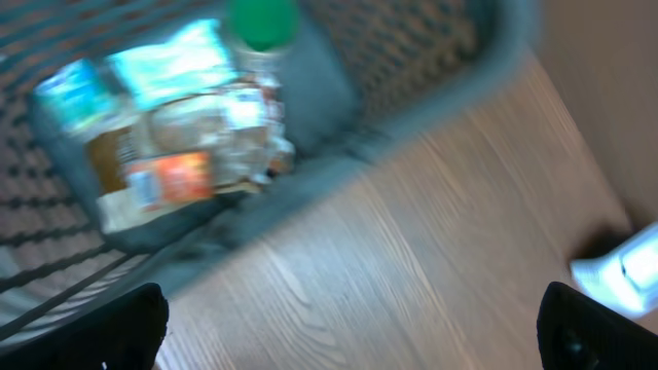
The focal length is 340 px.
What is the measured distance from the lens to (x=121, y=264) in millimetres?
351

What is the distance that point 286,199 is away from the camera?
18.7 cm

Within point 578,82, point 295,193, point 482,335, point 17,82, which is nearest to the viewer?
point 295,193

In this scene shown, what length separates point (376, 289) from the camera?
47.3 cm

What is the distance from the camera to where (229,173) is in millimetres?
394

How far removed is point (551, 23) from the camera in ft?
1.838

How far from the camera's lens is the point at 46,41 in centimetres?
33.3

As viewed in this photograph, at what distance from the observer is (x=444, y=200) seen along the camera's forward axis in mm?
509

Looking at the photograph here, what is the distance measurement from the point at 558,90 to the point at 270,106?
1.693 feet

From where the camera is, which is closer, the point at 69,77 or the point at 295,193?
the point at 295,193

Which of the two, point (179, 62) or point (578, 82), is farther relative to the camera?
point (578, 82)

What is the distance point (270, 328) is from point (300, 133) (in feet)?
0.850

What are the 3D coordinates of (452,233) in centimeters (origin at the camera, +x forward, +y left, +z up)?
(50.6, -18.7, -7.2)

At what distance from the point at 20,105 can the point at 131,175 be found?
0.492 feet

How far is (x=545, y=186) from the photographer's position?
0.551m

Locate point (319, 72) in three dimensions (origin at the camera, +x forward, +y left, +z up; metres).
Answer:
(0.448, 0.014, 0.153)

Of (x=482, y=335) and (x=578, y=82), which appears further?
(x=578, y=82)

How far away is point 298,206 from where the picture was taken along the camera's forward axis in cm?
18.7

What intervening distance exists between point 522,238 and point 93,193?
1.986 ft

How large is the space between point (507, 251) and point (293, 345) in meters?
0.355

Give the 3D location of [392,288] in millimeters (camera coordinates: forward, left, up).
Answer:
(478, -89, -146)

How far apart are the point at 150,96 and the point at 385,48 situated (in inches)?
10.74

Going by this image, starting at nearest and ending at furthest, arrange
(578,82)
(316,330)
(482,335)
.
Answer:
1. (316,330)
2. (482,335)
3. (578,82)
